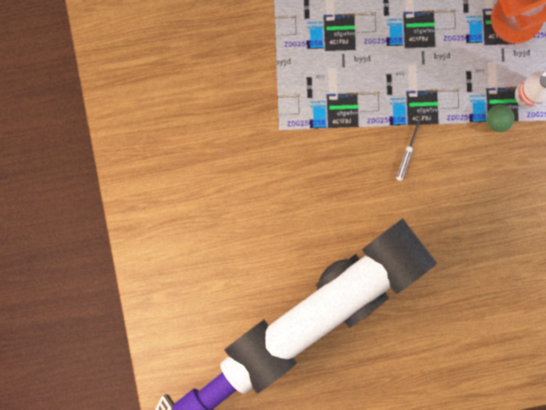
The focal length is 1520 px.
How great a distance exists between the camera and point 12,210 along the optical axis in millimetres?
3917

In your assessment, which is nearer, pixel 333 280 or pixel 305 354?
pixel 333 280

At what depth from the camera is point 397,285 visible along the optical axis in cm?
285.0

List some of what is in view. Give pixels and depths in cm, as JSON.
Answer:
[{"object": "ball", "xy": [500, 118], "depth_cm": 309.7}]

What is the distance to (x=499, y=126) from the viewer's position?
310.3cm

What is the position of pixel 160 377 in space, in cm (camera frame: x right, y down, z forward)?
(-23.1, 35.6, 313.2)

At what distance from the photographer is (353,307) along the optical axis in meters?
2.885

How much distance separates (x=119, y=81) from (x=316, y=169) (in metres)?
0.449

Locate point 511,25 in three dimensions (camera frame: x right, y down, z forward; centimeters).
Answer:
(48.6, -36.6, 310.1)

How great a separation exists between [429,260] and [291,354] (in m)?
0.323

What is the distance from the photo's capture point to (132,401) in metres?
3.888

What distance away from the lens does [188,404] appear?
9.689ft

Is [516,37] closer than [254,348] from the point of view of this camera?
No

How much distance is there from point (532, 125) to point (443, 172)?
21.0cm

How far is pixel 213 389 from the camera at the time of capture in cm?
295.2

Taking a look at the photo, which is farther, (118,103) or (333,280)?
(118,103)

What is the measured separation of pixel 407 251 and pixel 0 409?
148.3 cm

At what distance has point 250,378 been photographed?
2.928 meters
